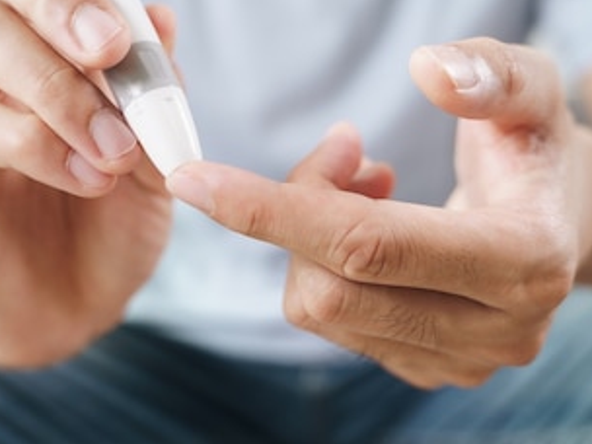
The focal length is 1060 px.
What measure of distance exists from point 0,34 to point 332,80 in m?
0.28

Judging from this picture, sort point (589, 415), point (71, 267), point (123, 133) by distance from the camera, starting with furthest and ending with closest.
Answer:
point (589, 415) → point (71, 267) → point (123, 133)

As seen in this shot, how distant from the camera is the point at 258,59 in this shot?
0.56 metres

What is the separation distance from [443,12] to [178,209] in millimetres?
173

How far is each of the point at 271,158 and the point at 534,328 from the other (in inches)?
8.8

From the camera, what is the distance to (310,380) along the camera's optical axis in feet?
1.80

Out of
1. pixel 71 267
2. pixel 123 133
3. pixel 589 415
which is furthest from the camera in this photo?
pixel 589 415

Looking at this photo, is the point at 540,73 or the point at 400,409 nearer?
the point at 540,73

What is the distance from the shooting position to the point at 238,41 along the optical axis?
56cm

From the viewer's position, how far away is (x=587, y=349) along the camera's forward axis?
1.69ft

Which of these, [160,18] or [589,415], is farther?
[589,415]

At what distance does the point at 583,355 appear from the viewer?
1.68 ft

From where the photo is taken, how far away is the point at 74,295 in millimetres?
411

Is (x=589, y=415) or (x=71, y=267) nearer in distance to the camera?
(x=71, y=267)

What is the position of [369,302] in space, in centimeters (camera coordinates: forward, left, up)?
(30, -2, -2)

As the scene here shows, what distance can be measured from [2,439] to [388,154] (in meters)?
0.22

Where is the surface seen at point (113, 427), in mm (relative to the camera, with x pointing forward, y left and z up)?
(527, 89, -100)

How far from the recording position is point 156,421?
54 centimetres

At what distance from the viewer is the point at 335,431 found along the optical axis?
0.55 metres

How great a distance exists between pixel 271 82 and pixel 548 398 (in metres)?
0.21

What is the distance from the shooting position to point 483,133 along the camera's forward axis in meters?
0.33

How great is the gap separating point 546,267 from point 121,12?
0.14 m

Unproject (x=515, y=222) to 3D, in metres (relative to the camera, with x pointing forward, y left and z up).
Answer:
(0.31, -0.06, 0.00)
